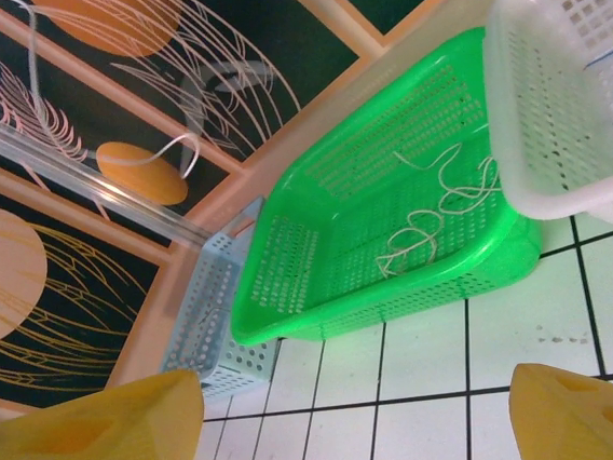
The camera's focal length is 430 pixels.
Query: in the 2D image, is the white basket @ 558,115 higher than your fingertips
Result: yes
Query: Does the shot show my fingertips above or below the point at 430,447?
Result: above
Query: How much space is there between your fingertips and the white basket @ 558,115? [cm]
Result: 30.7 centimetres
